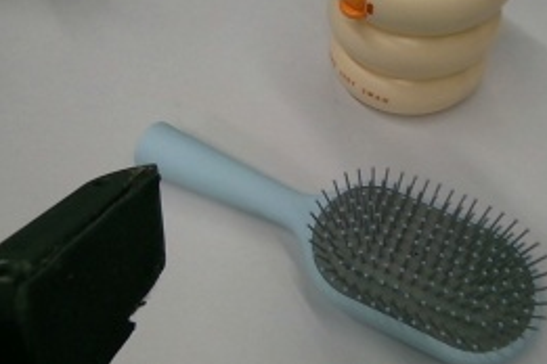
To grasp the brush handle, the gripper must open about 2.4 cm.
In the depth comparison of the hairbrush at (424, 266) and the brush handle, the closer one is the hairbrush.
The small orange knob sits 22.9 cm from the camera.
